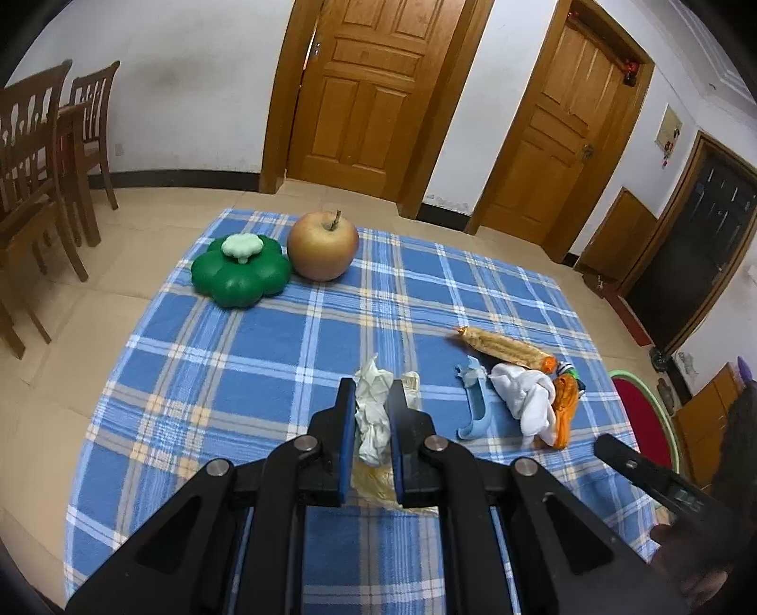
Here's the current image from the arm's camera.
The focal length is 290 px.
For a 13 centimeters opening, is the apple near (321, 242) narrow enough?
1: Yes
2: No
1
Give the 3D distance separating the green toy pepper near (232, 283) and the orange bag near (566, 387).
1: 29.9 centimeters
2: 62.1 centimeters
1
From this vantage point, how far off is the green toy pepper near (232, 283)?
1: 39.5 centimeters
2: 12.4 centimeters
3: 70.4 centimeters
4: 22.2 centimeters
4
